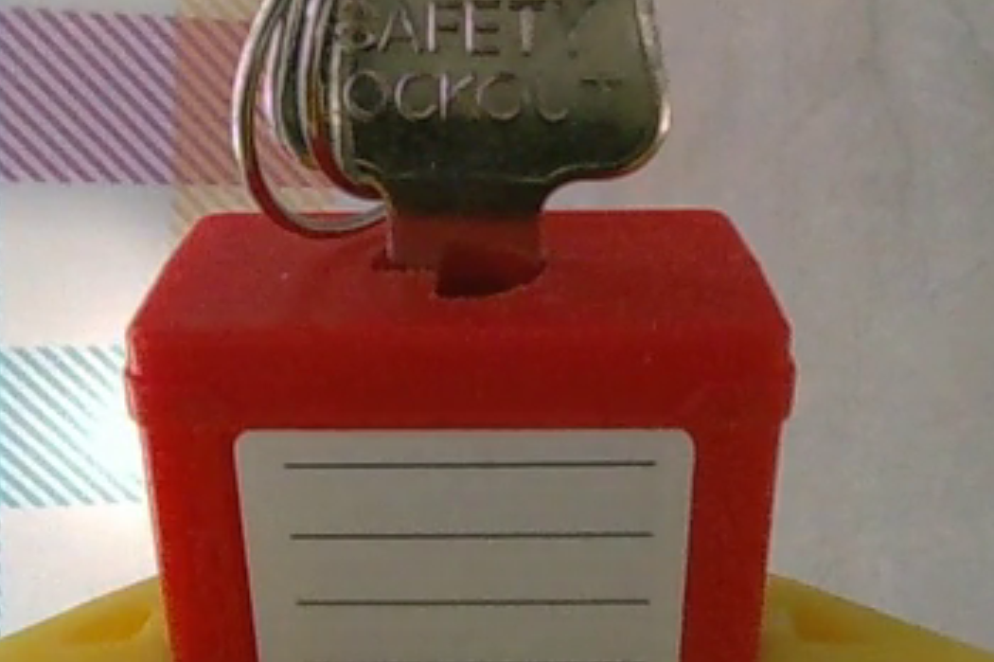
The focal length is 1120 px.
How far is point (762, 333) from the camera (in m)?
0.06
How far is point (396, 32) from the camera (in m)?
0.07
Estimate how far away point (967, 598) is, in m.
0.24
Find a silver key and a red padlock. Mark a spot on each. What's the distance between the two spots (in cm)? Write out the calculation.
Silver key: at (481, 63), depth ≈ 6.8 cm
Red padlock: at (467, 529), depth ≈ 6.6 cm
Difference in the image plane ≈ 2.8 cm
Depth difference = 6.8 - 6.6 = 0.2 cm
Straight-line distance = √(difference in the image plane² + depth difference²) = √(2.8² + 0.2²) = 2.8 cm
